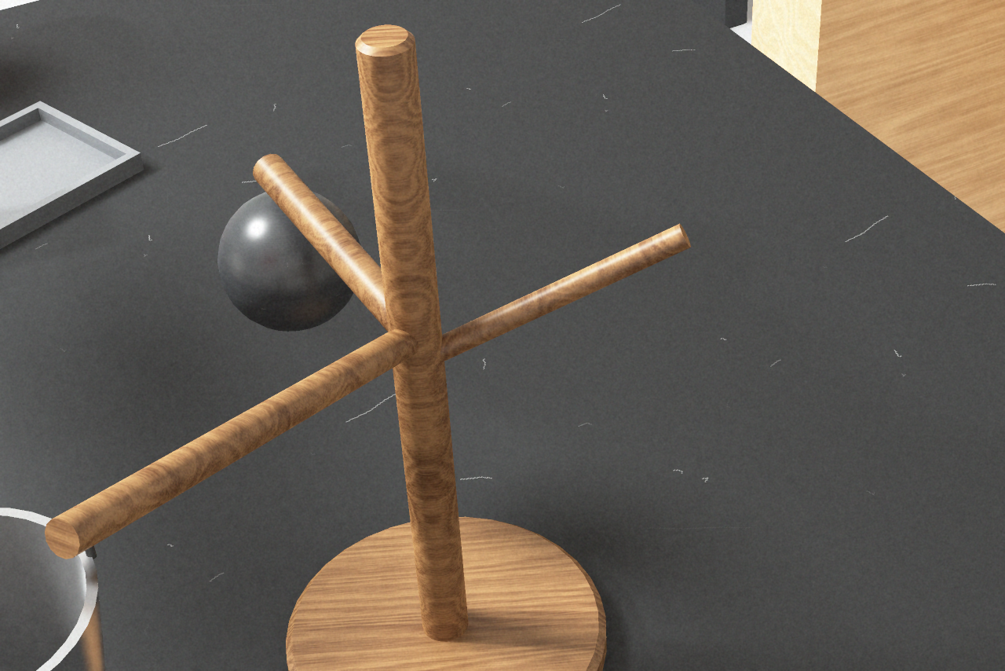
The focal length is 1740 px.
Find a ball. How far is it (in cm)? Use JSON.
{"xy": [279, 268], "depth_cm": 66.1}
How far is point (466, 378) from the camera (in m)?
0.842
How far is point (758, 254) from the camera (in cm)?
91.1
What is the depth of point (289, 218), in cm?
65.5
